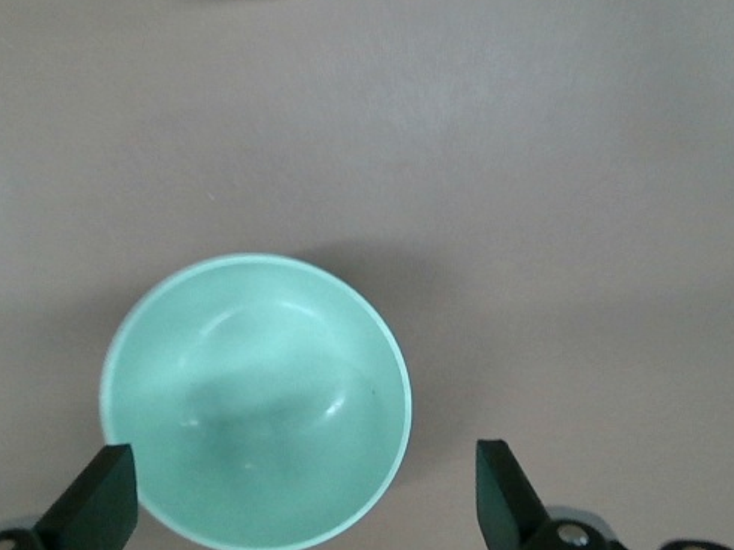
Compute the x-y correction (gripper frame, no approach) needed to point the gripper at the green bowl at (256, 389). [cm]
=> left 3.1, down 2.6
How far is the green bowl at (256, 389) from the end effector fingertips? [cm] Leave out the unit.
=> 12.5
